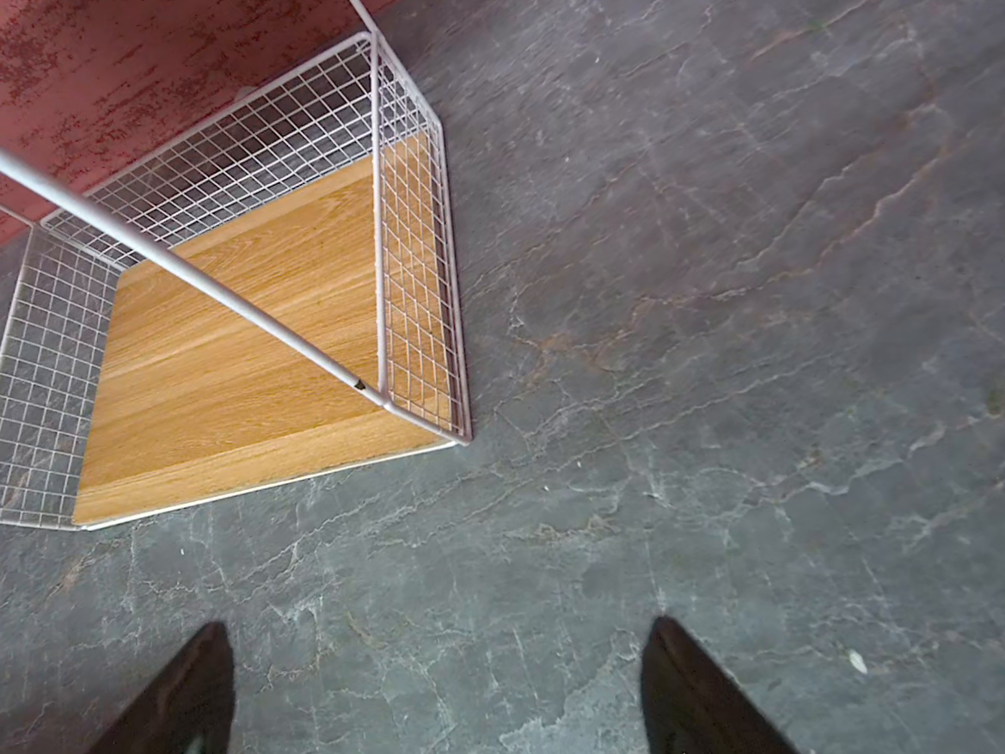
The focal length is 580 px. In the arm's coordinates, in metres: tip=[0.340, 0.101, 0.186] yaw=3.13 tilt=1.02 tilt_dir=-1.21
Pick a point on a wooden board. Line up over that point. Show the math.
Wooden board: at (217, 414)
Spot straight below the gripper: (642, 636)
Gap right in the image: about -0.237 m
Gap up in the image: about 0.118 m
Image right, in the arm's axes = (cos(yaw), sin(yaw)) = (cos(3.13), sin(3.13)) = (-1.000, 0.012)
Image up, in the arm's axes = (-sin(yaw), cos(yaw)) = (-0.012, -1.000)
Move = gap right * image right + gap up * image up = -0.237 * (-1.000, 0.012) + 0.118 * (-0.012, -1.000) = (0.236, -0.121) m
Target = tip + move = (0.340, 0.101) + (0.236, -0.121) = (0.576, -0.020) m
Length of the move = sqrt(0.236^2 + (-0.121)^2) = 0.265 m
Already lined up (within 0.02 m)? 0.265 >= 0.02, so no
